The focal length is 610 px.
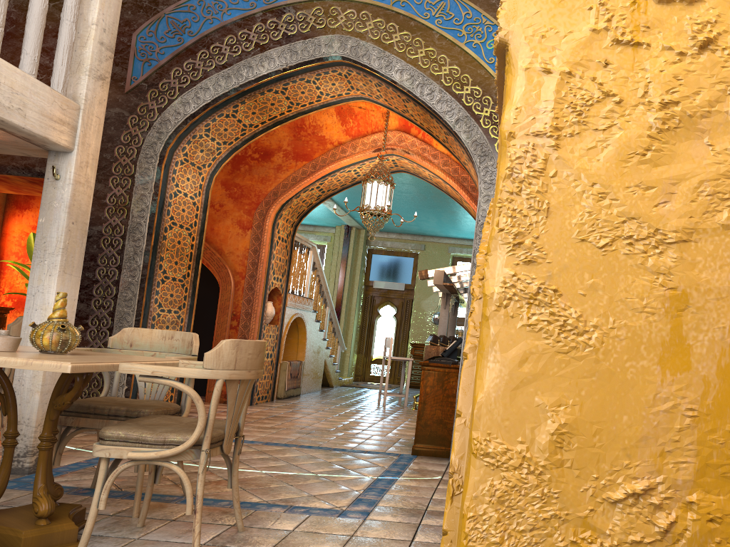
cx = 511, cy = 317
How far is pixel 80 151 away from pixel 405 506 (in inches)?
148

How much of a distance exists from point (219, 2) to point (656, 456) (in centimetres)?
798

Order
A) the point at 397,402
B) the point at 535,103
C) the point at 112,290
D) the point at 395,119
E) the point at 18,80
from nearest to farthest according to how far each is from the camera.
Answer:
the point at 535,103
the point at 18,80
the point at 112,290
the point at 395,119
the point at 397,402

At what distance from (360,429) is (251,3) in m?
5.42

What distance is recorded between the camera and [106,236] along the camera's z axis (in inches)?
266

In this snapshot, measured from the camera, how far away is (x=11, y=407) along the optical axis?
3.22m

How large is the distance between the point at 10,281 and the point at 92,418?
836cm

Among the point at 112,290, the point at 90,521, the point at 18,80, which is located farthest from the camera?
the point at 112,290

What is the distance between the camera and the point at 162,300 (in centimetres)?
711

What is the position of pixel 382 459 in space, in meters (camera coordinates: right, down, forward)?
(-1.33, 1.49, 6.38)

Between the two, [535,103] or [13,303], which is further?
[13,303]

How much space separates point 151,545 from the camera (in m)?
3.34

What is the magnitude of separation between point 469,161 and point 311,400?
6.39 meters

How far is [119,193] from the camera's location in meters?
6.80

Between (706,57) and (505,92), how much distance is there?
333mm

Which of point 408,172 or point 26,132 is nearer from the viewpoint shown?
point 26,132

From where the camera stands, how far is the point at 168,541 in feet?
11.3

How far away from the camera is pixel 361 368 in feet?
58.3

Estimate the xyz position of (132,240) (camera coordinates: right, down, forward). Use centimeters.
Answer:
(-418, -84, 667)

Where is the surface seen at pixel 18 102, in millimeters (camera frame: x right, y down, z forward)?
(-3375, -1455, 4123)

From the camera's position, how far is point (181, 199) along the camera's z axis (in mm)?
7285

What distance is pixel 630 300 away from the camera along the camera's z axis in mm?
970

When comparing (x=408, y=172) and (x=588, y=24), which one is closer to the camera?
(x=588, y=24)
